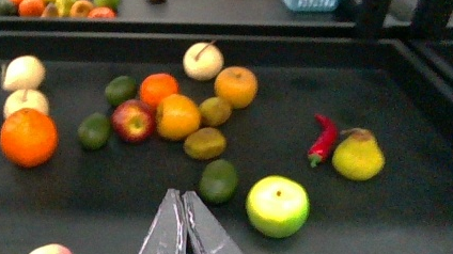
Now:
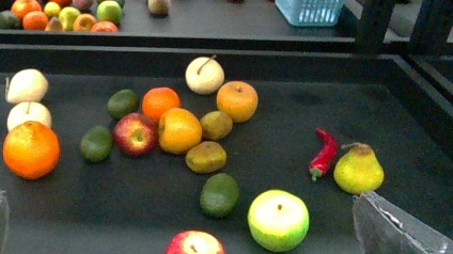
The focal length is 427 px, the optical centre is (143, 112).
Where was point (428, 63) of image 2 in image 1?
[429, 48]
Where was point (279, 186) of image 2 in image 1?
[278, 172]
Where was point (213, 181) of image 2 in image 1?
[211, 168]
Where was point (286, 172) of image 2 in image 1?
[286, 158]
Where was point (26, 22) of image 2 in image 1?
[22, 9]
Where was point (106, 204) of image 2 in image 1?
[104, 191]
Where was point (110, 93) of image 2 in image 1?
[108, 80]
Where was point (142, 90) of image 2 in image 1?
[140, 76]
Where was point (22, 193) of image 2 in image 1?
[20, 181]
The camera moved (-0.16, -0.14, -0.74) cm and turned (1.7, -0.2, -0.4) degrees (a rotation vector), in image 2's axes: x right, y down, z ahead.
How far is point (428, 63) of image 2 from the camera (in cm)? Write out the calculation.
Same point in image 1: (429, 48)
Lens distortion: too large to triangulate
Depth ~ 100.9 cm
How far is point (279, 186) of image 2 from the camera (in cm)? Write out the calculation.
Same point in image 1: (278, 172)
Lens distortion: small
With the camera's turn undone = (278, 172) rotated by (-1.7, 0.2, 0.4) degrees = (280, 186)
Shift in x = 280 - 279 = 1 px, too small to triangulate
Depth ~ 72.0 cm
